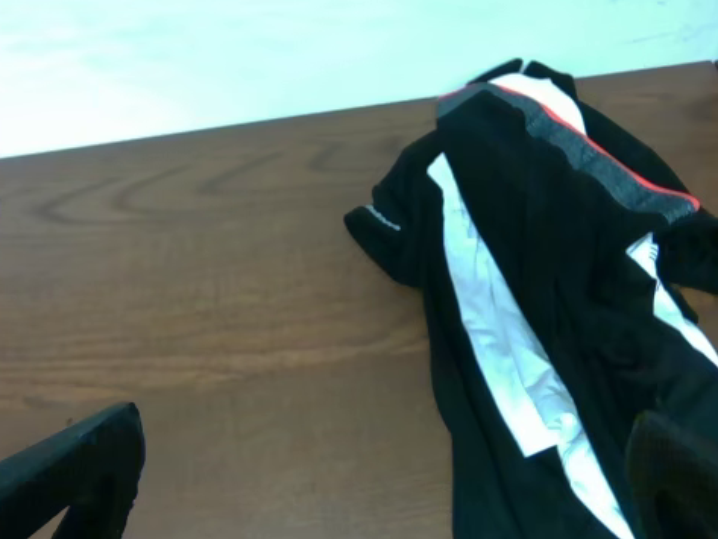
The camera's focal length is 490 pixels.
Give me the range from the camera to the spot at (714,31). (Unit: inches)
23.8 inches
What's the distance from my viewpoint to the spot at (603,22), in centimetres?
58.0 centimetres
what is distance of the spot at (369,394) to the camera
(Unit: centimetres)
45.0 centimetres
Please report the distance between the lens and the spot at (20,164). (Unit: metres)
0.656 metres
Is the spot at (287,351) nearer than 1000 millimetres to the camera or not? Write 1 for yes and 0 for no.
1
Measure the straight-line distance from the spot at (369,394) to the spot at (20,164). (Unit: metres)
0.552 metres
